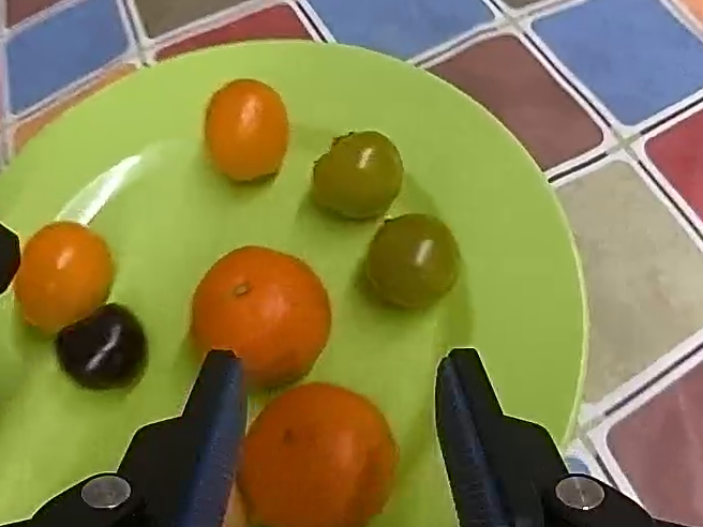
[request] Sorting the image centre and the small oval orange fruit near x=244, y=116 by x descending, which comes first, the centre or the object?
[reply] the centre
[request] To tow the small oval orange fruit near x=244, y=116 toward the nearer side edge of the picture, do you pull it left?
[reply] yes
